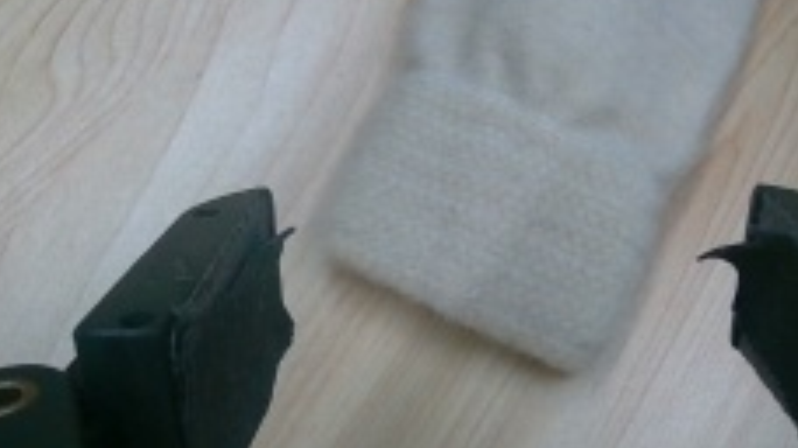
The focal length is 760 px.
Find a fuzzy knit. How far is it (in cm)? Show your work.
Pixel: (561, 99)
Edge pixels: (413, 3), (705, 131)
Size in the image = √((705 - 413)² + (131 - 3)²) = 319 px
True size ≈ 8.3 cm
Distance from the camera = focal length · true size / size in the image = 760 · 8.3 / 319 = 19.8 cm
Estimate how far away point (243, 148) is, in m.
0.194
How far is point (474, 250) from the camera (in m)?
0.176
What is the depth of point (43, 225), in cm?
18.1
